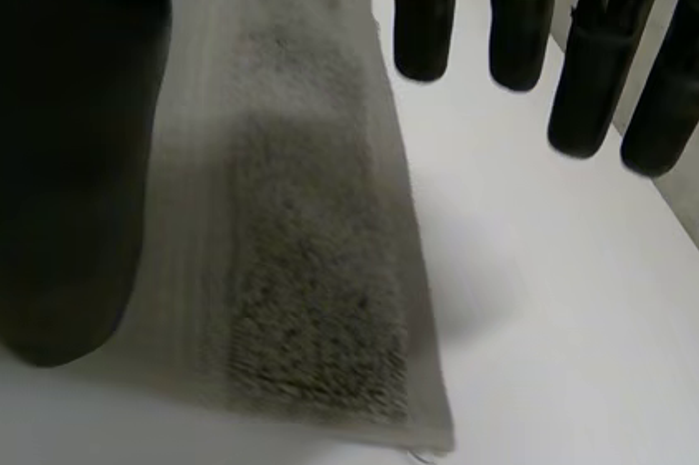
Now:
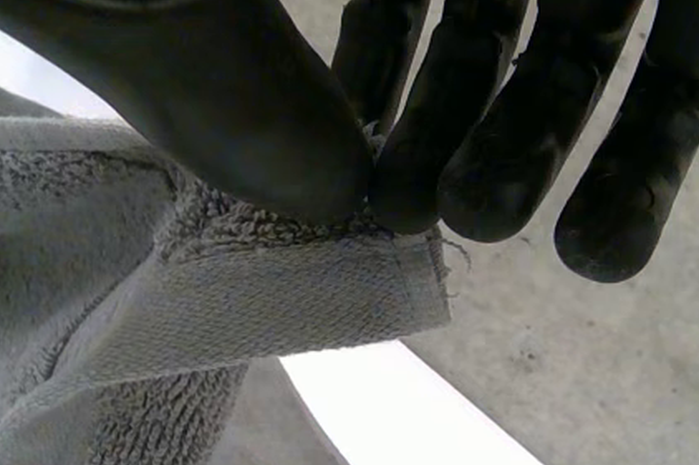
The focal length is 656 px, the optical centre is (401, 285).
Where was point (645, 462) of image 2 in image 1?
out of view
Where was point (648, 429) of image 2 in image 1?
out of view
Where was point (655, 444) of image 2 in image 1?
out of view
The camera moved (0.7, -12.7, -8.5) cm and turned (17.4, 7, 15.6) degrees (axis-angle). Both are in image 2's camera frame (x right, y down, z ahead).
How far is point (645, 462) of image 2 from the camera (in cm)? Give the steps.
In image 1: out of view, so can't triangulate
Depth ≈ 61.0 cm
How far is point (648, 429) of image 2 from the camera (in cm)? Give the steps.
In image 1: out of view, so can't triangulate
Depth ≈ 60.7 cm
